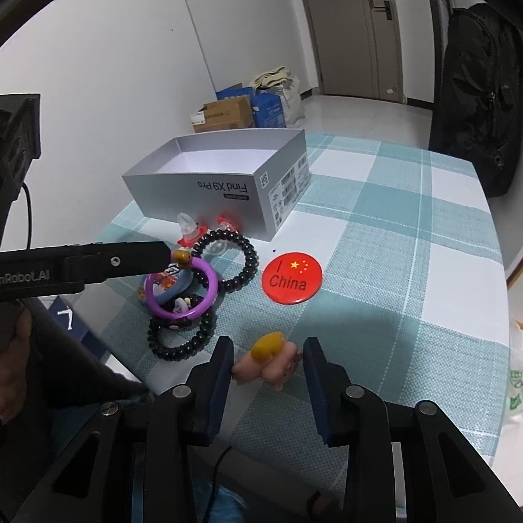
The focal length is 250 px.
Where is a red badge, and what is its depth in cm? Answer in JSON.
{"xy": [293, 276], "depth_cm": 16.8}
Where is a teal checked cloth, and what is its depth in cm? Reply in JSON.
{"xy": [408, 307], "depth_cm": 14.1}
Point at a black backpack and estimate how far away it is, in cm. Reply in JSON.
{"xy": [458, 133], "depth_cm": 29.9}
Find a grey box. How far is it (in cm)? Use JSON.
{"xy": [248, 177], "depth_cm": 15.9}
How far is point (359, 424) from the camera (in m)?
0.06
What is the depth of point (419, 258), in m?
0.16
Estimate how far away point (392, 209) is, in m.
0.20
